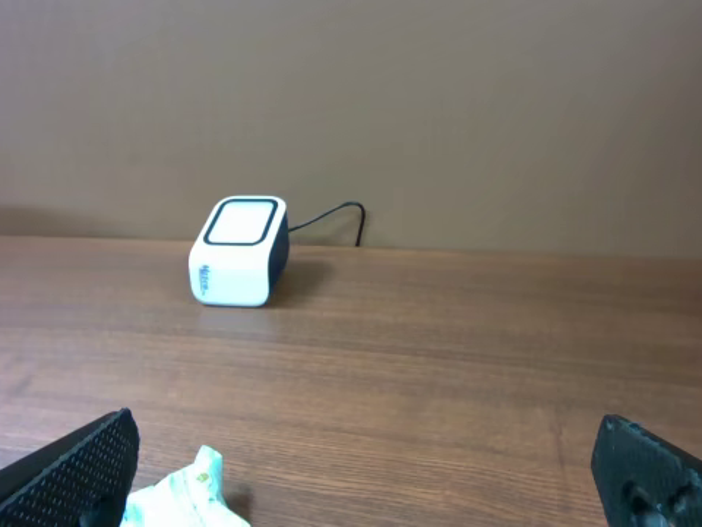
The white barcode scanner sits 42.0cm from the gripper's fingertips.
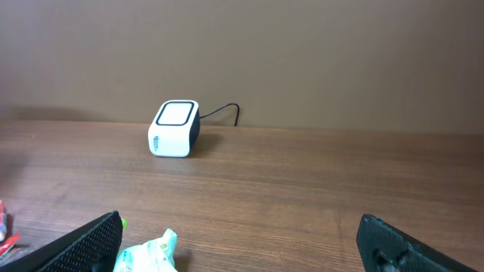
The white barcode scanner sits 42.1cm from the gripper's fingertips.
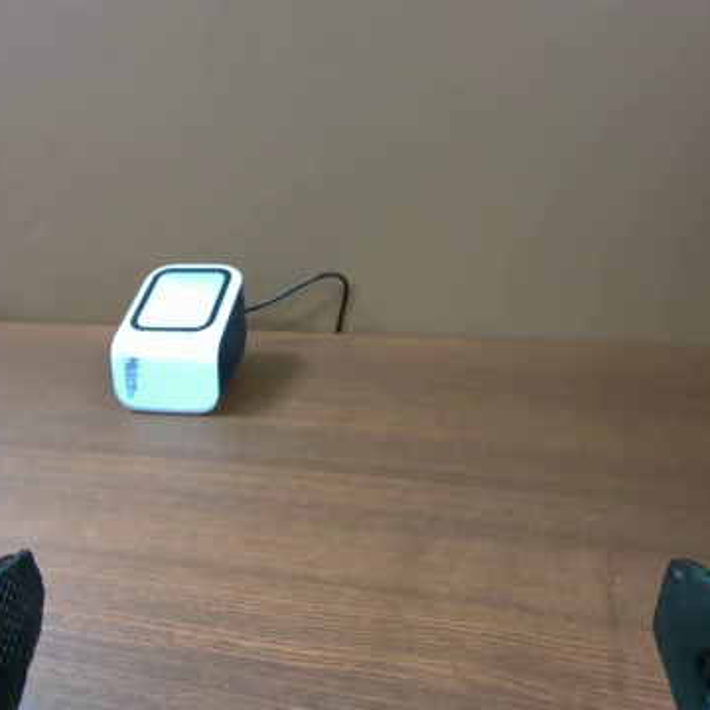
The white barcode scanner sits 42.0cm from the gripper's fingertips.
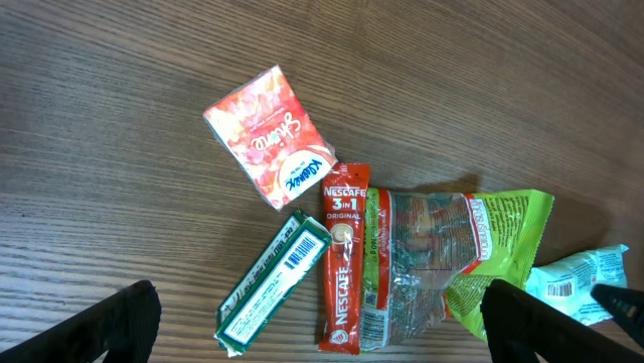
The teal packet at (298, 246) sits 11.6cm from the gripper's fingertips.
